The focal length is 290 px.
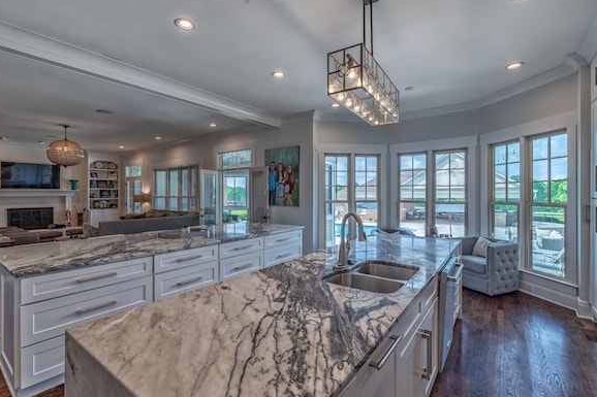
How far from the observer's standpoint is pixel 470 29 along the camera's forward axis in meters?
2.69

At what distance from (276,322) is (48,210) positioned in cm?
988

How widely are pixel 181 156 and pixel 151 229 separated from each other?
3415mm

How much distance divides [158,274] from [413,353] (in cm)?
200

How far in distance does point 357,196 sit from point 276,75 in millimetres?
2749

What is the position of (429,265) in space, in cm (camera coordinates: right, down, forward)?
(89, 46, 200)

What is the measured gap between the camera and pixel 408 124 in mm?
5313

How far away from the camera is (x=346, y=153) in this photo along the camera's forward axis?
532 cm

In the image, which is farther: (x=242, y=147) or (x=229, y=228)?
(x=242, y=147)

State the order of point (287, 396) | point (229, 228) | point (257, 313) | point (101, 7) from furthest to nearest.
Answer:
point (229, 228) → point (101, 7) → point (257, 313) → point (287, 396)

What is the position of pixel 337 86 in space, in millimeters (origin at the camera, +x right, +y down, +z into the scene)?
(280, -820, 2156)

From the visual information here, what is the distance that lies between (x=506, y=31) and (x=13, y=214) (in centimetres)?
1066

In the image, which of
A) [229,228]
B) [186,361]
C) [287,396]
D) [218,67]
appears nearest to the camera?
[287,396]

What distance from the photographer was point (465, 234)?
15.9 ft

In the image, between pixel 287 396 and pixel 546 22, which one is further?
pixel 546 22

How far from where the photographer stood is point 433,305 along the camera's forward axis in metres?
1.87

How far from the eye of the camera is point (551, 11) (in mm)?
2466

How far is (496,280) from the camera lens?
393 cm

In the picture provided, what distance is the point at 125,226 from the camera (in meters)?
3.94

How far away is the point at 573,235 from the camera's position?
353 cm

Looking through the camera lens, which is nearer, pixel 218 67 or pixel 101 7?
pixel 101 7

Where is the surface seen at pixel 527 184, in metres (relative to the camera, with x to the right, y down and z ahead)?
(3.17, -0.20, 4.16)

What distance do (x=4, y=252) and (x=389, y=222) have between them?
5115mm
